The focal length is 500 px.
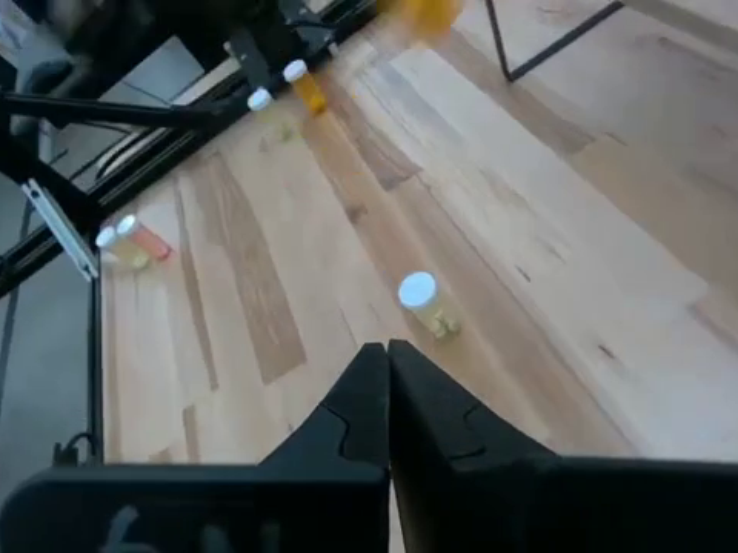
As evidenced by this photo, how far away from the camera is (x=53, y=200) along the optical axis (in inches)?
24.86

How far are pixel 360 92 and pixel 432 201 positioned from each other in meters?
0.209

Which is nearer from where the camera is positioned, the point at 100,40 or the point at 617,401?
the point at 617,401

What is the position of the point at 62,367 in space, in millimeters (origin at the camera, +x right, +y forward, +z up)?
(-1277, 1970, -381)

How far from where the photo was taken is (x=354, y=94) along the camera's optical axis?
586 millimetres

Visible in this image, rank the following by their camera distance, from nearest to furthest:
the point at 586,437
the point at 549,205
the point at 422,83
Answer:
the point at 586,437
the point at 549,205
the point at 422,83

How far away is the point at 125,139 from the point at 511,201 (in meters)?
0.618

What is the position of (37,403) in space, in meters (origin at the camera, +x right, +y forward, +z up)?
(-1.354, 1.922, -0.518)

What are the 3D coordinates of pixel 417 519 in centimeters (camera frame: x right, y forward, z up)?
(0.7, 7.7, -3.8)

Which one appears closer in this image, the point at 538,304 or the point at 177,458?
the point at 538,304

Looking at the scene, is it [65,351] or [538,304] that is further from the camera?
[65,351]

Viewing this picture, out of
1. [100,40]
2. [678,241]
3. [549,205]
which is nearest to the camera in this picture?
[678,241]

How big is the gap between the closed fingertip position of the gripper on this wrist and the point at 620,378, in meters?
0.256

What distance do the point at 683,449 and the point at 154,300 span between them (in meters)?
0.501

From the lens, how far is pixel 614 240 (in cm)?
35.9

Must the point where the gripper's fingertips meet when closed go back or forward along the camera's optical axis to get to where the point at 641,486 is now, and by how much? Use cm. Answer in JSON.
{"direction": "back", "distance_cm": 7.4}

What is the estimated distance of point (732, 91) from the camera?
0.381 meters

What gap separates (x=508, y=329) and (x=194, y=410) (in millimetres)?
284

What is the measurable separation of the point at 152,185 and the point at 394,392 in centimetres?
70.2

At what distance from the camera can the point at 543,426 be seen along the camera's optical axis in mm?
316

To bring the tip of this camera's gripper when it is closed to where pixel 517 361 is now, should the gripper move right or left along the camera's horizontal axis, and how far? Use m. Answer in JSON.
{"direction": "right", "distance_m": 0.097}

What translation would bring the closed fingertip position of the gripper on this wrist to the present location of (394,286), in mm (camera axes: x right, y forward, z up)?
(18, 310, 11)

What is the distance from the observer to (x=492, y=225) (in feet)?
1.344

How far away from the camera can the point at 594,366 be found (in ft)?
1.056

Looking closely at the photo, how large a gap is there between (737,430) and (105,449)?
498 mm

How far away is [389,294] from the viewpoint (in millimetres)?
418

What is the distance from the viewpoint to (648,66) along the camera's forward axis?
0.425 m
